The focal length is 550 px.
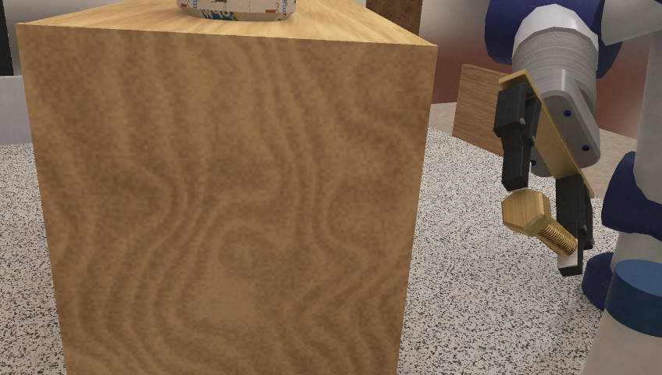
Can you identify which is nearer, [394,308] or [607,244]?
[394,308]

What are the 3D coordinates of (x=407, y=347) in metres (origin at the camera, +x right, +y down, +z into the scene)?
(0.075, 0.155, 0.532)

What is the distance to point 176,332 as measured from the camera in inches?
13.30

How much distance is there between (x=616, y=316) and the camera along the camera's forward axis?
21.6 cm

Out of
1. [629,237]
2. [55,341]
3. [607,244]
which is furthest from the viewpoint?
[607,244]

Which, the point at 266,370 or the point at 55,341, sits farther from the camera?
the point at 55,341

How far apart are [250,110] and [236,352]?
0.157 m

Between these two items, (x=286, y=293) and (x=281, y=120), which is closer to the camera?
(x=281, y=120)

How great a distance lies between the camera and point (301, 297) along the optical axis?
33.5 centimetres

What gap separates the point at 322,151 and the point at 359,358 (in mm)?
142

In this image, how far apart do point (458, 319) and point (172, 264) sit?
359 mm

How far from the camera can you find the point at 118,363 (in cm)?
34.3

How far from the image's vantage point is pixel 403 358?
516 mm

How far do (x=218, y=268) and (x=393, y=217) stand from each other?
107 millimetres

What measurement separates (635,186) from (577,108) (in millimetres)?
246

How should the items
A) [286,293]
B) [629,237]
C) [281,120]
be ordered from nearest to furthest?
[281,120] → [286,293] → [629,237]

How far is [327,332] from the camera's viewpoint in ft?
1.134

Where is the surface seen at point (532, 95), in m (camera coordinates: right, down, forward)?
(0.137, -0.062, 0.373)

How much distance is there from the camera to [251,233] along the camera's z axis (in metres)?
0.316

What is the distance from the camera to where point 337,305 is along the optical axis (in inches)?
13.33

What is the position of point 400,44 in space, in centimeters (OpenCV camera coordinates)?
(3.6, -7.4, 28.2)

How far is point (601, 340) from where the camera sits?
225 millimetres

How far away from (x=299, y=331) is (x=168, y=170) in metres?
0.129
